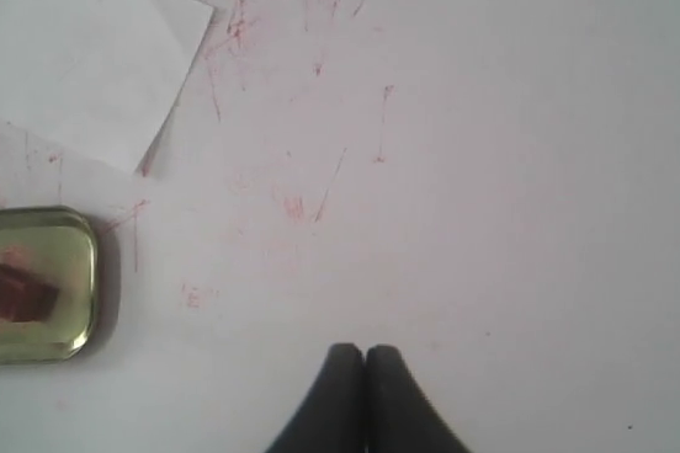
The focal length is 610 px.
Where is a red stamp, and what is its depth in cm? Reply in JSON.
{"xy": [12, 293], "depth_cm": 33.4}
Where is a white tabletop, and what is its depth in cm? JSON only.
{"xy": [556, 208], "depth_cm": 28.7}
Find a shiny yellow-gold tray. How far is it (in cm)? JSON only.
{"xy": [81, 276], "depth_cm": 33.4}
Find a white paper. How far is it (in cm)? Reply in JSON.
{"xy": [76, 60], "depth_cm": 36.2}
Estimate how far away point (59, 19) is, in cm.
37.0
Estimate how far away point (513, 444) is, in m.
0.28
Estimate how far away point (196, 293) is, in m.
0.32
